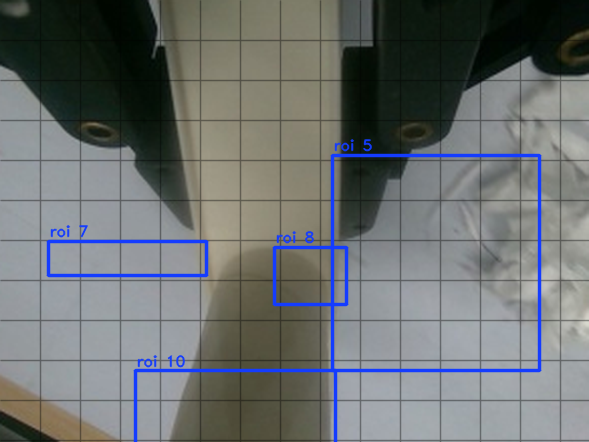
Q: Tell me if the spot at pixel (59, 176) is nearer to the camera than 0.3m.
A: yep
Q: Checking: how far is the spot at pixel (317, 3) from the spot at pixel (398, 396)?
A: Around 0.218m, point to point.
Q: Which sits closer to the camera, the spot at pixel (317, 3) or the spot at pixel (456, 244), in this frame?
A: The closer one is the spot at pixel (317, 3).
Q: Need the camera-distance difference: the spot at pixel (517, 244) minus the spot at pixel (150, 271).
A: -0.056m.
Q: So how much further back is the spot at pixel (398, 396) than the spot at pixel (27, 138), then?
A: By about 0.037m.
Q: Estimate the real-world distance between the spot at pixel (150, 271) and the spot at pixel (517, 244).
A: I get 0.170m.
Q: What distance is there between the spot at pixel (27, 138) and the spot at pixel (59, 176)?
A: Roughly 0.020m.
